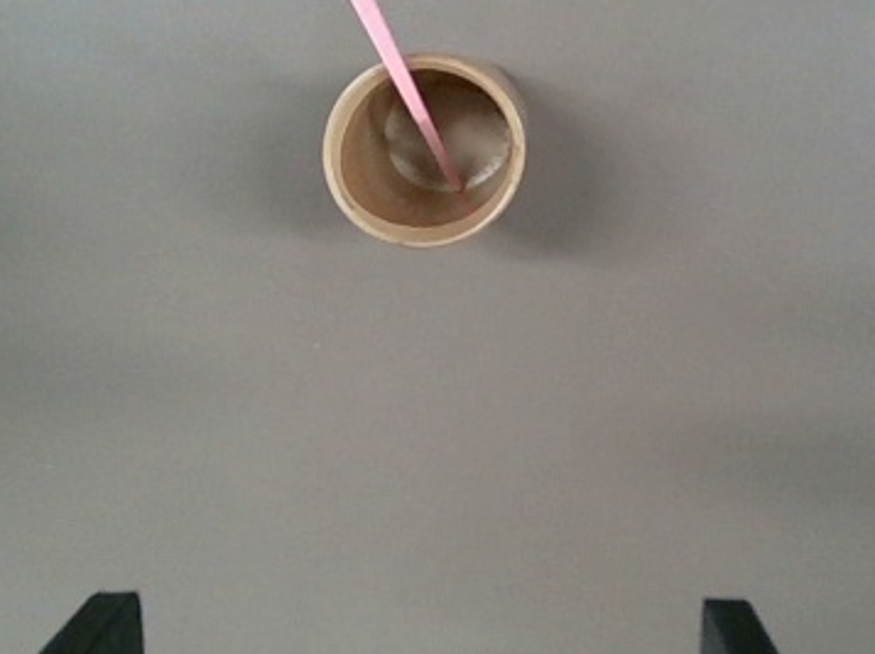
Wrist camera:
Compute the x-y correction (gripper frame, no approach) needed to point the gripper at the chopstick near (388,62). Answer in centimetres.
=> Move the gripper 3 centimetres left and 12 centimetres up.
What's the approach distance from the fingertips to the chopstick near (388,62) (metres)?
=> Estimated 0.22 metres.
